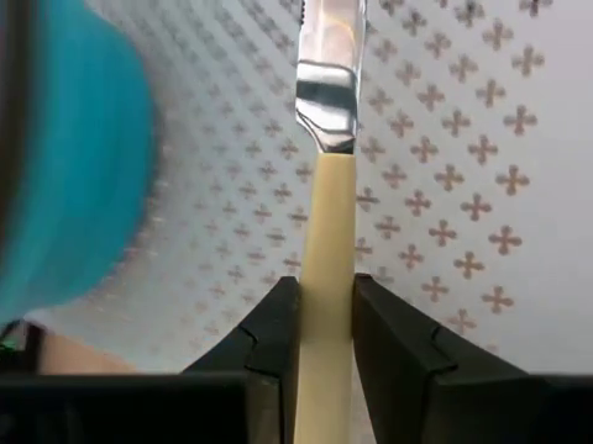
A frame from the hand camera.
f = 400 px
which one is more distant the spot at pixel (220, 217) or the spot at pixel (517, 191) The spot at pixel (220, 217)
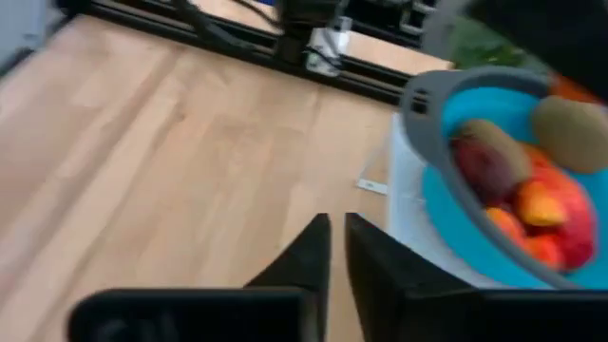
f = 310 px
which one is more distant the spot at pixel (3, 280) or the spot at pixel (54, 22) The spot at pixel (54, 22)
